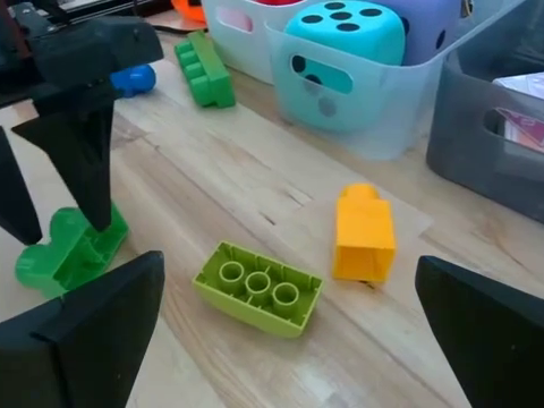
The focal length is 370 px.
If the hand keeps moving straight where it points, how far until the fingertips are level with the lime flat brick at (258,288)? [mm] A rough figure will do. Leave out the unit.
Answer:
78
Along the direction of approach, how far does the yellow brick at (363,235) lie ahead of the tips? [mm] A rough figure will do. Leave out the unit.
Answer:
89
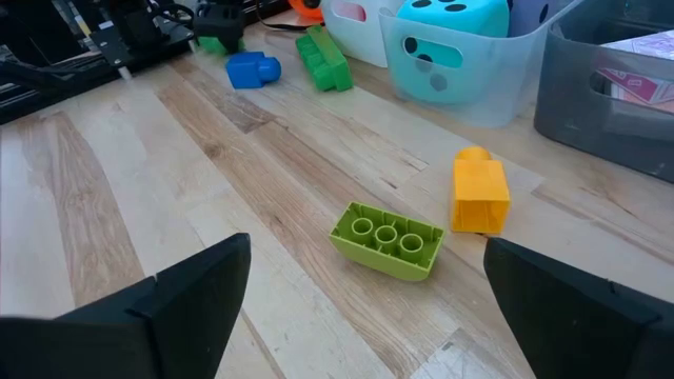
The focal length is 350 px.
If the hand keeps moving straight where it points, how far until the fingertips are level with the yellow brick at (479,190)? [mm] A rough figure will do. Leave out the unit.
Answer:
101
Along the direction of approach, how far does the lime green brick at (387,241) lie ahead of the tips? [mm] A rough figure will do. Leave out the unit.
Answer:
84
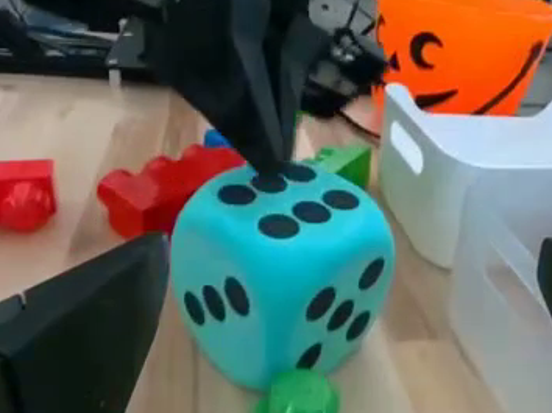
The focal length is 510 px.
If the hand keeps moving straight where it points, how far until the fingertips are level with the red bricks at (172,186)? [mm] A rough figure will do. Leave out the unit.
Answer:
200
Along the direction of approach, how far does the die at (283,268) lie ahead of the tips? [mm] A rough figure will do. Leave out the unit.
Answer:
62
